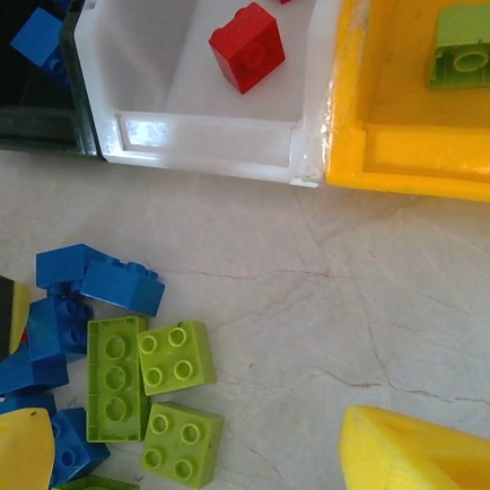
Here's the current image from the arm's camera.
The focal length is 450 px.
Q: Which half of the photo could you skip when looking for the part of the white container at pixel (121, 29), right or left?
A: right
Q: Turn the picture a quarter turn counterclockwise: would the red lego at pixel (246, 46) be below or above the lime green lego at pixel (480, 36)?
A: below
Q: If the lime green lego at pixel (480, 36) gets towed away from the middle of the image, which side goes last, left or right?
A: left
